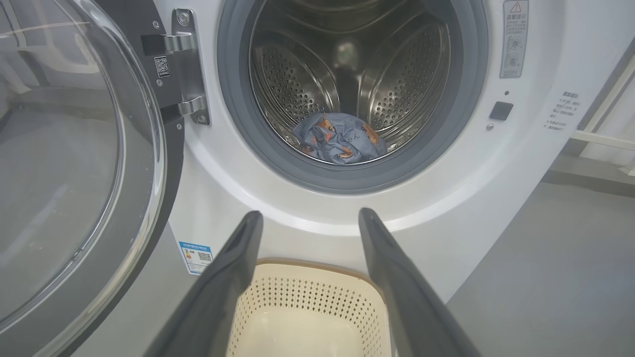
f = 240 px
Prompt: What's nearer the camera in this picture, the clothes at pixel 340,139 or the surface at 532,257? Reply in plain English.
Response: It's the clothes at pixel 340,139.

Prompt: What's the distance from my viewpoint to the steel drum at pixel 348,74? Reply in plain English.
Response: Depth: 61.0 centimetres.

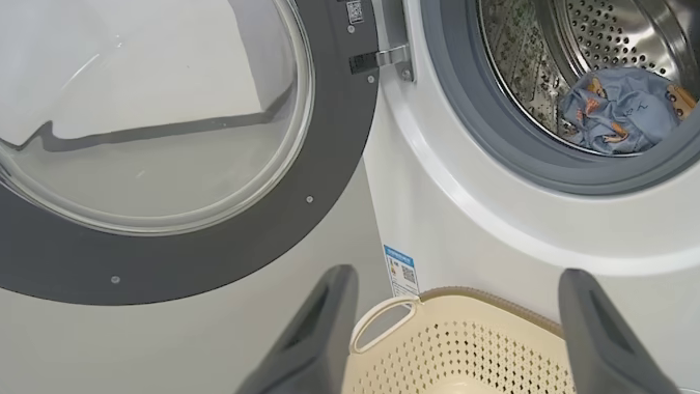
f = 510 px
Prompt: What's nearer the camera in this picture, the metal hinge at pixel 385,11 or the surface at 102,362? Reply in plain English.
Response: It's the metal hinge at pixel 385,11.

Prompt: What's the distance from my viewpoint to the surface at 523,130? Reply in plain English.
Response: Depth: 52.3 centimetres.

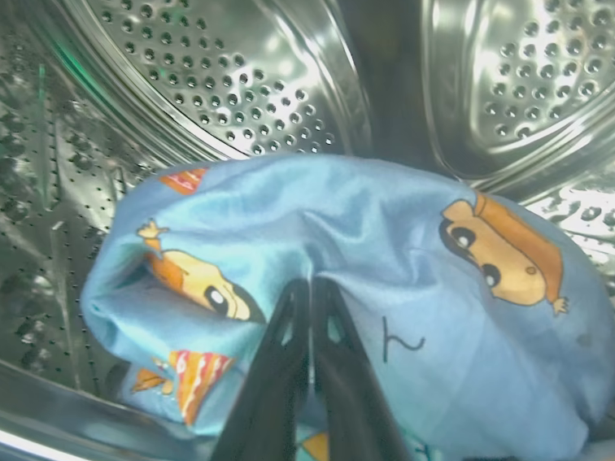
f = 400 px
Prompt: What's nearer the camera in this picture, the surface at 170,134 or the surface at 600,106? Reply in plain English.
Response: It's the surface at 600,106.

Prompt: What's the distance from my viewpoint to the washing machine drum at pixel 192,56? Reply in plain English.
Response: Depth: 32.2 centimetres.

